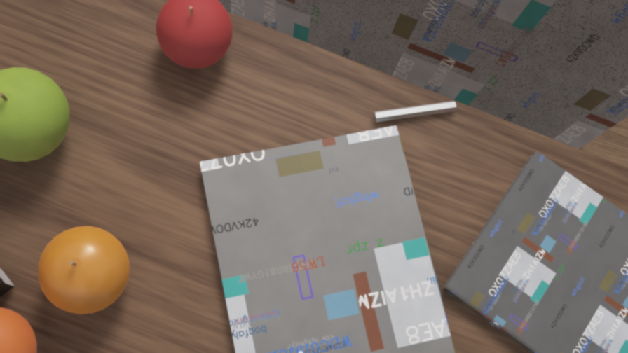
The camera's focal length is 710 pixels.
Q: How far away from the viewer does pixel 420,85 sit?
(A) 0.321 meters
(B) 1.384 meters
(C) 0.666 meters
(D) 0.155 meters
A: B
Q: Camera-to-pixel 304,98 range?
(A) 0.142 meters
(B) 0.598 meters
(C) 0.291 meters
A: B
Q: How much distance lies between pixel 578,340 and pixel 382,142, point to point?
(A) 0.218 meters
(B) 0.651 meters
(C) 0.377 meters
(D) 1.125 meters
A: A
